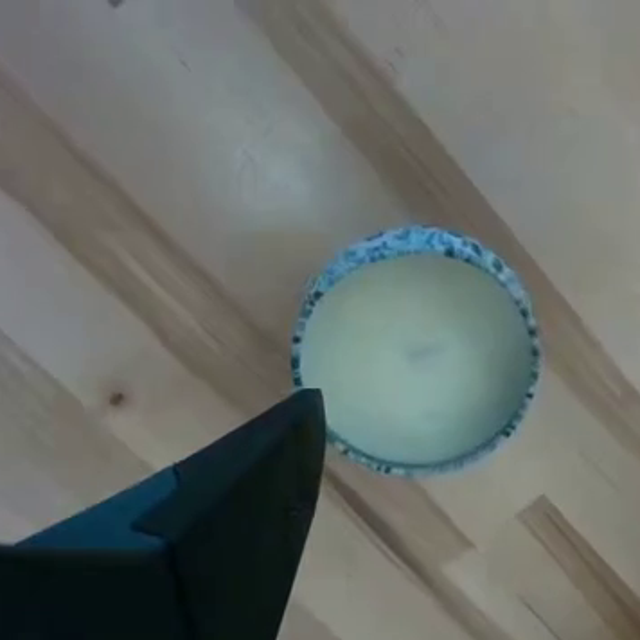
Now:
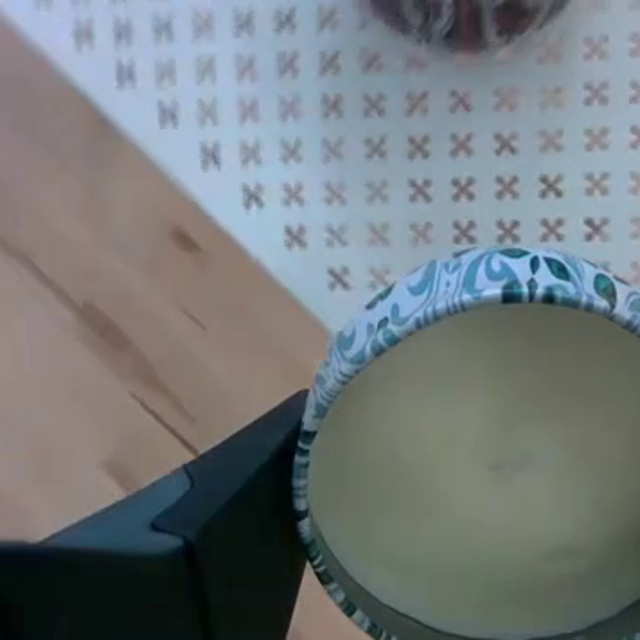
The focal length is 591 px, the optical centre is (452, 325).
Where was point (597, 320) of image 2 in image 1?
moved
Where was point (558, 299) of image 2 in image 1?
moved
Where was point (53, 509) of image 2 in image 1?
out of view
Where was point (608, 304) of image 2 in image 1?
moved
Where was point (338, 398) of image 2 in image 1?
moved
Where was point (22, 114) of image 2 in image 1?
out of view
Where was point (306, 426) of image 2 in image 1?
on the gripper
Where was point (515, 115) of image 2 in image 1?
out of view
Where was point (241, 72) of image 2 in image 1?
out of view
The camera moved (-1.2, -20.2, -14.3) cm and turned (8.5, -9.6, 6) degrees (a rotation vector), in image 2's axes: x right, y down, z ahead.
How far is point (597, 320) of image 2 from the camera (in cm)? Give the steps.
Match in image 1: it moved, so can't triangulate
Depth by eye ≈ 7.6 cm
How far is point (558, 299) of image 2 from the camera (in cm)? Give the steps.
Match in image 1: it moved, so can't triangulate
Depth by eye ≈ 6.9 cm
